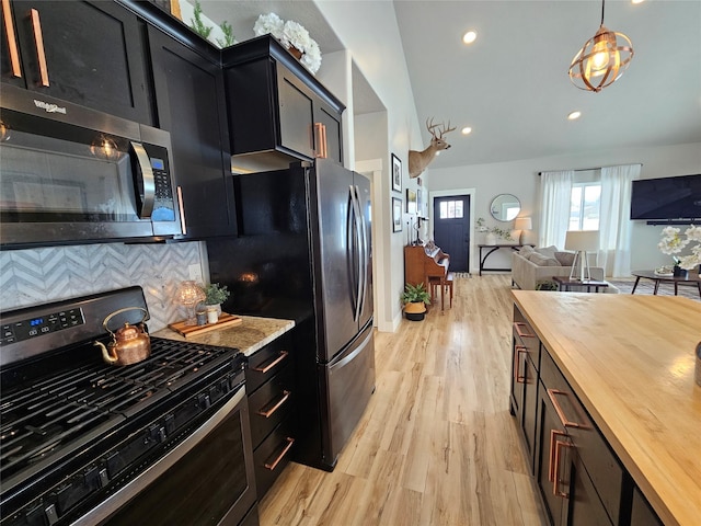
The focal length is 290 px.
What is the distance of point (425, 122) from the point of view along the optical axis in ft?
20.4

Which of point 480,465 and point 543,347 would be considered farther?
point 480,465

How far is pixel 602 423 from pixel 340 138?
7.17 feet

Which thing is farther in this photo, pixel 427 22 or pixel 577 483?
pixel 427 22

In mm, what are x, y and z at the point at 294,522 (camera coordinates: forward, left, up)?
(1404, 269, -1237)

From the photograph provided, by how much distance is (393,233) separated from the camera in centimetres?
371

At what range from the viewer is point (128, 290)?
4.23 feet

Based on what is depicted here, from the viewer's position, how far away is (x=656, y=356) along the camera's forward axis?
1015mm

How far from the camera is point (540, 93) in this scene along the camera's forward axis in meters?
5.09

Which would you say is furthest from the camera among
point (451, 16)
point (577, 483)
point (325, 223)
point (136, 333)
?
point (451, 16)

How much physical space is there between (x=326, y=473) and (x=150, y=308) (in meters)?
1.31

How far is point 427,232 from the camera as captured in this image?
7637 mm

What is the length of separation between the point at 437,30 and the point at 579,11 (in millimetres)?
1727

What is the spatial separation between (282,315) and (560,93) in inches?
243

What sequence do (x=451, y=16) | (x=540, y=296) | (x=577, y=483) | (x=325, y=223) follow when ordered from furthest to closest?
(x=451, y=16) → (x=540, y=296) → (x=325, y=223) → (x=577, y=483)

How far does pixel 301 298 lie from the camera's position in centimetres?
156

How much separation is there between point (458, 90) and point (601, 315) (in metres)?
4.99

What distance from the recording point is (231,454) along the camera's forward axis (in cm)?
113

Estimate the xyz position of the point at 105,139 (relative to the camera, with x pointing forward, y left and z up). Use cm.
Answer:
(93, 77, 39)

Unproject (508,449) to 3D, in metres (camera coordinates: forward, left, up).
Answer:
(1.79, -0.96, -1.13)

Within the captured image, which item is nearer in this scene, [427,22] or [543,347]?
[543,347]

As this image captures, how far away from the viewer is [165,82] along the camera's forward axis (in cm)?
119

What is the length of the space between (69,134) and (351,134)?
188 centimetres
